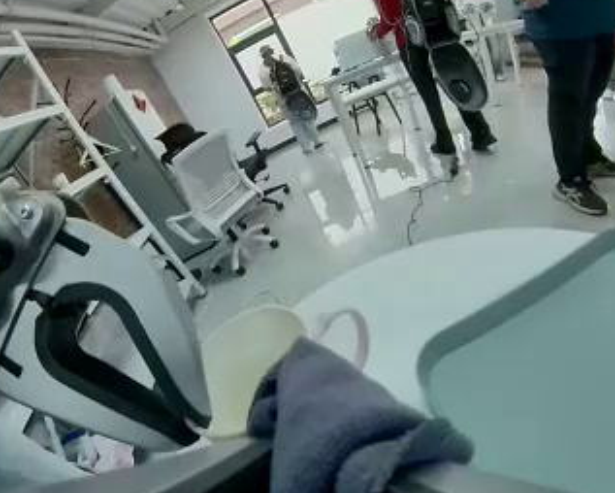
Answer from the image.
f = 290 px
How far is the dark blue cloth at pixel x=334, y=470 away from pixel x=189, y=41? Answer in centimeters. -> 503.1cm or so.
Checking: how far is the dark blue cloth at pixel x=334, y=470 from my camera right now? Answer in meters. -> Approximately 0.056m.
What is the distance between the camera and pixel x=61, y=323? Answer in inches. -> 4.3in from the camera.
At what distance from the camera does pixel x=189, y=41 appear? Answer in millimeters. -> Approximately 3702mm.
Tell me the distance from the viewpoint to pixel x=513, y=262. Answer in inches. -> 9.2in from the camera.
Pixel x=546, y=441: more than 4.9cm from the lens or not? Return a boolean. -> True
